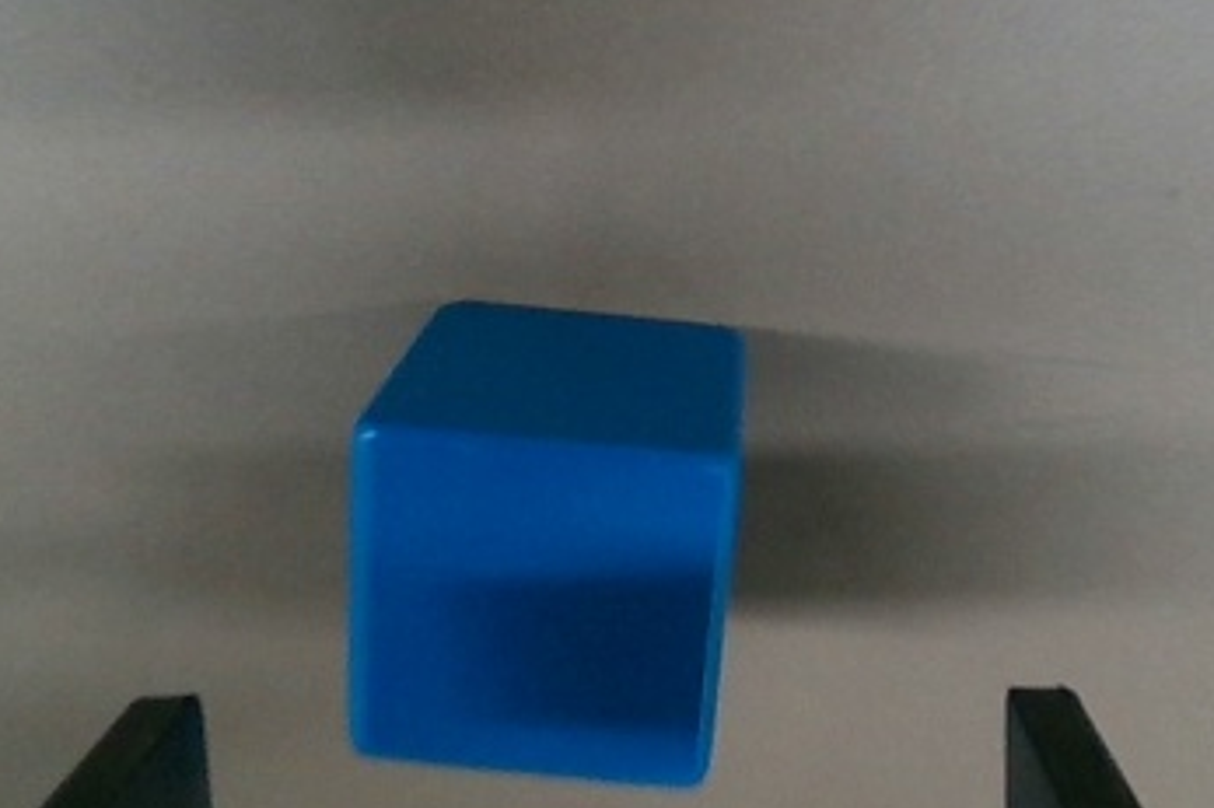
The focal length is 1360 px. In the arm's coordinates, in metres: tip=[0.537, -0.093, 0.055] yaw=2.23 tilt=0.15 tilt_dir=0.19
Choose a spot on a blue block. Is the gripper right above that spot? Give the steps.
Blue block: pixel (544, 456)
Going straight down, the gripper lands at: (626, 624)
Gap right in the image ≈ -0.011 m
Gap up in the image ≈ 0.024 m
Image right, in the arm's axes = (cos(yaw), sin(yaw)) = (cos(2.23), sin(2.23)) = (-0.612, 0.790)
Image up, in the arm's axes = (-sin(yaw), cos(yaw)) = (-0.790, -0.612)
Move = gap right · image right + gap up · image up = -0.011 · (-0.612, 0.790) + 0.024 · (-0.790, -0.612) = (-0.012, -0.023) m
Goal = tip + move = (0.537, -0.093) + (-0.012, -0.023) = (0.525, -0.116) m
Length of the move = √((-0.012)² + (-0.023)²) = 0.026 m
Lined up (within 0.02 m)? 0.026 ≥ 0.02, so no
